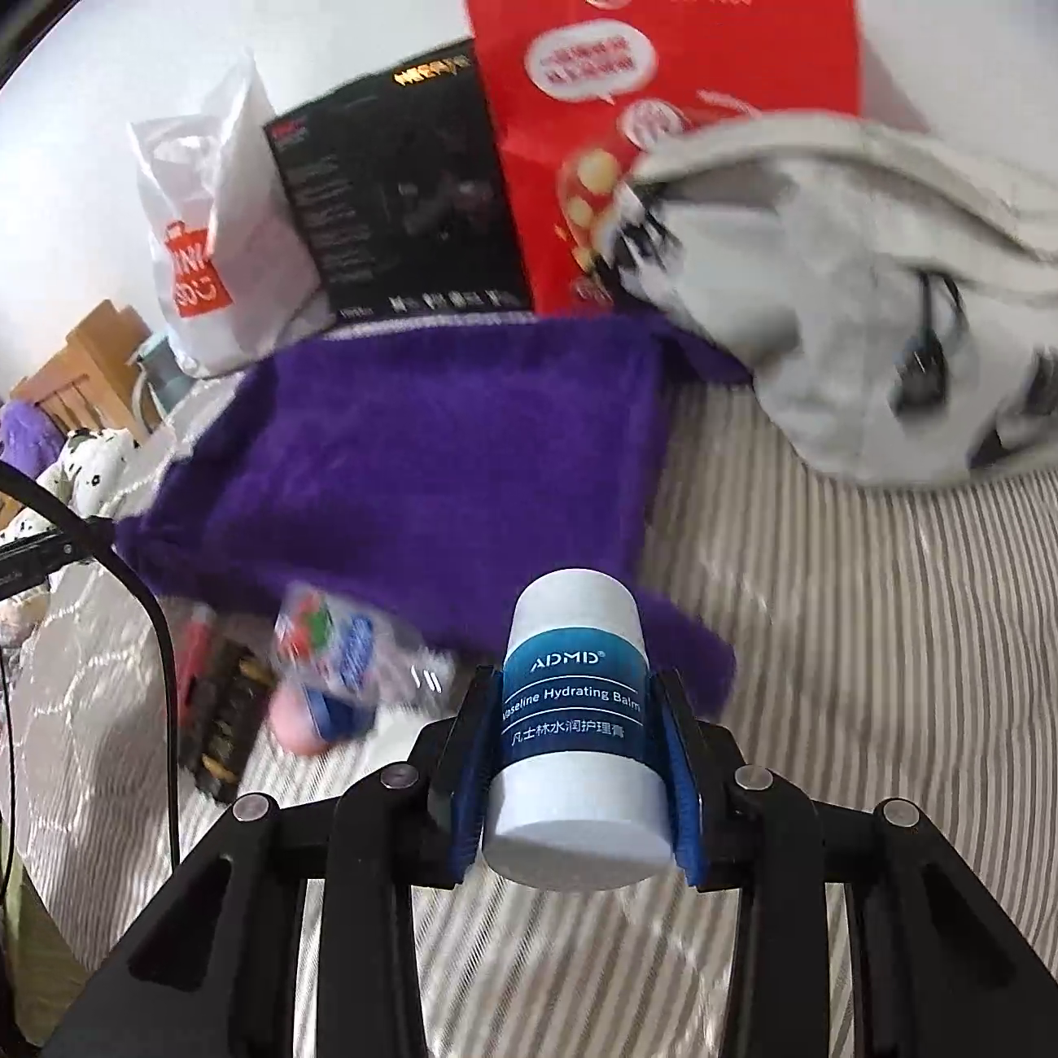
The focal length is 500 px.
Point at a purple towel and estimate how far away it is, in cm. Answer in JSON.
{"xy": [414, 475], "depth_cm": 27.8}
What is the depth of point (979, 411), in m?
0.172
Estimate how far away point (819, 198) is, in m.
0.140
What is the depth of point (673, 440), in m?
0.272
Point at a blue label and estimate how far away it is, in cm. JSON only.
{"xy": [573, 684], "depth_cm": 9.4}
